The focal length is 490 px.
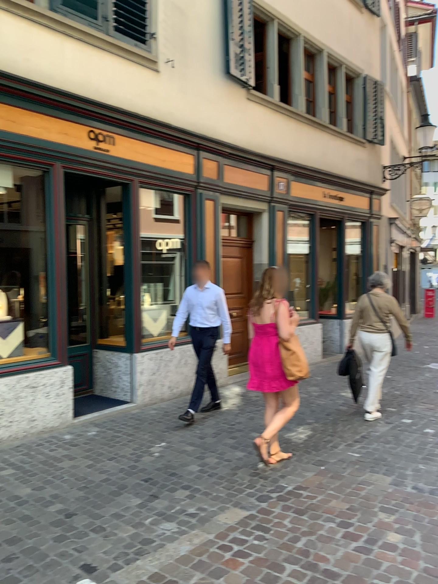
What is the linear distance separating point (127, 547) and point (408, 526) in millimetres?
1730

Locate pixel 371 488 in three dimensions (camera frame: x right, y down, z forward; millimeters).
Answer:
(1128, 1469, 3625)

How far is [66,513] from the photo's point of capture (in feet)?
10.8

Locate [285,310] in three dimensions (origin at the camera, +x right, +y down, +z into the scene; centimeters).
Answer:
(54, 17, 405)

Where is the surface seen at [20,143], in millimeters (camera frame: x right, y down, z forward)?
(-1906, -1401, 4668)

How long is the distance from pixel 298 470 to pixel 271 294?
146 cm

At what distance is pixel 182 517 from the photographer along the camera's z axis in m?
3.23

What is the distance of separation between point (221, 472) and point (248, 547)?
3.73 ft

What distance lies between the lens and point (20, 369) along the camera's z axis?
491 centimetres

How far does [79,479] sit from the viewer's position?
3.82m

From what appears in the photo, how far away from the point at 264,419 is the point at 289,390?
0.38 metres

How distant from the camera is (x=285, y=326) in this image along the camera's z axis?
4.04 m

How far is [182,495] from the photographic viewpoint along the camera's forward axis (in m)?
3.57

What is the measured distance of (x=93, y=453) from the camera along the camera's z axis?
4.34 metres

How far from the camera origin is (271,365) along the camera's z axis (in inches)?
158

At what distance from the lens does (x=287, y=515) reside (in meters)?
3.22
